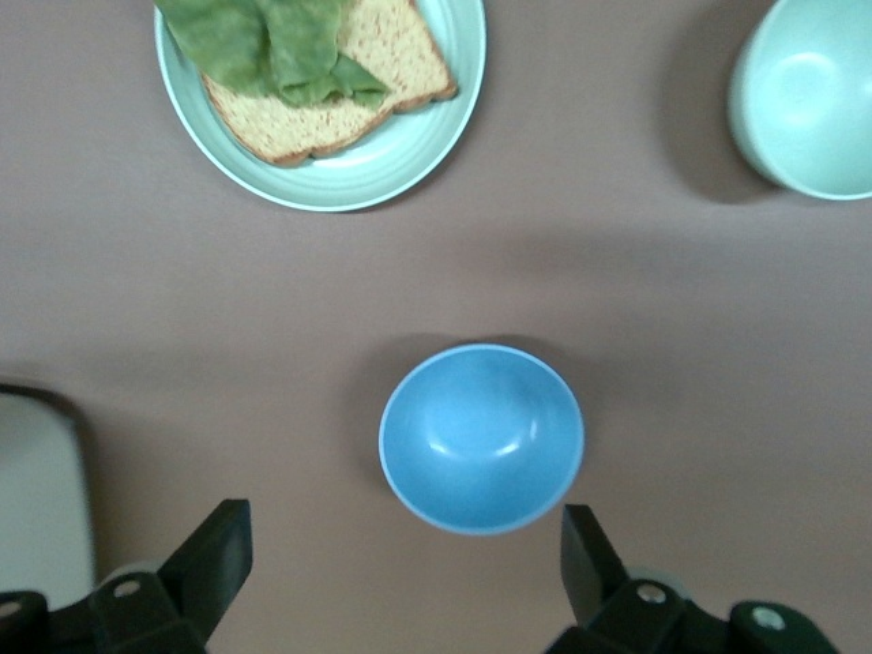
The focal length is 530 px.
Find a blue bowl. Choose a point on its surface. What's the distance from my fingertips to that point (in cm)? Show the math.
Where the fingertips would meet: at (407, 532), depth ≈ 16.4 cm
Blue bowl: at (483, 429), depth ≈ 39.4 cm
Ahead = object depth − fingertip depth = 39.4 − 16.4 = 23.0 cm
Right of the fingertips ≈ 4.2 cm
Down from the fingertips ≈ 1.0 cm
Total distance = √(ahead² + right² + down²) = √(23.0² + 4.2² + 1.0²) = 23.4 cm
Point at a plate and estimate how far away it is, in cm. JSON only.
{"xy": [401, 153], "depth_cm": 35.0}
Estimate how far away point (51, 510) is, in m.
0.356
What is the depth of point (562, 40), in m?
0.343
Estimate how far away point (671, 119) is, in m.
0.355
